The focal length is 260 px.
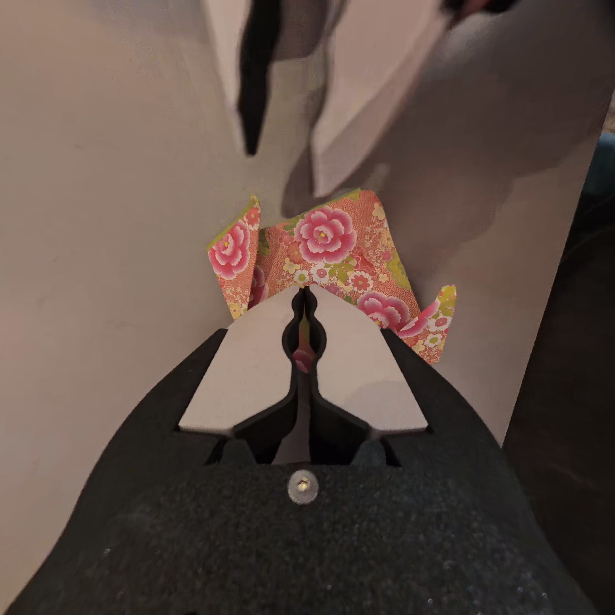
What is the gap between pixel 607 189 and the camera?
14.9 cm

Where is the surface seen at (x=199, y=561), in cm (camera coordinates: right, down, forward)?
(-1.7, 4.0, 4.0)

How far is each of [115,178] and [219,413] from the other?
0.17 meters

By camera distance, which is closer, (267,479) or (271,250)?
(267,479)

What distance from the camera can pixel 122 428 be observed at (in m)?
0.06

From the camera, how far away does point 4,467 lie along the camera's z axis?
15.3 centimetres

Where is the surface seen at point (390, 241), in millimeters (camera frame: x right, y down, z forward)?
(46, -36, 142)

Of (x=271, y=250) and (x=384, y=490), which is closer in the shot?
(x=384, y=490)

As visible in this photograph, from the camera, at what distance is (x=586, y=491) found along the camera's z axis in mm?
125

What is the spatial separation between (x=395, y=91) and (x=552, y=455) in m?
0.18

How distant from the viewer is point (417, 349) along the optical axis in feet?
0.43

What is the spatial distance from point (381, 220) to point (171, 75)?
0.528ft

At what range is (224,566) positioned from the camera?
40 millimetres

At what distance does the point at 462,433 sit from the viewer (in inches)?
2.43

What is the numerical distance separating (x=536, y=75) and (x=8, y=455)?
1.230ft

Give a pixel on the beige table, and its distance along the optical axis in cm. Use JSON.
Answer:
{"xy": [100, 233], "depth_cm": 15.9}

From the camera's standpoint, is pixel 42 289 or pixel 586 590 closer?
pixel 586 590

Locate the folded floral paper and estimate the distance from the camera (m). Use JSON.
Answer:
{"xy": [332, 259], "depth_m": 0.145}

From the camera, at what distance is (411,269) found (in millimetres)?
143
